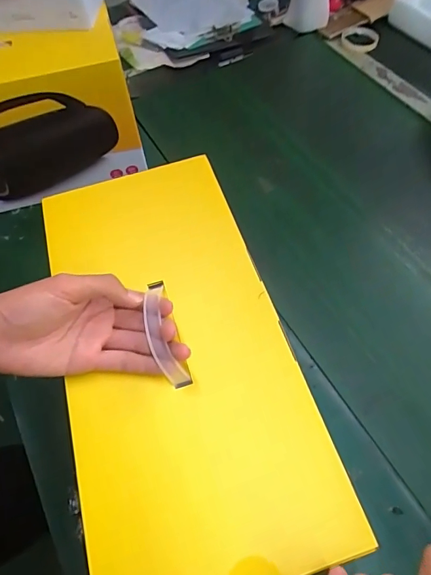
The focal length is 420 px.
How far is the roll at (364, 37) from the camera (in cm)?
101.1
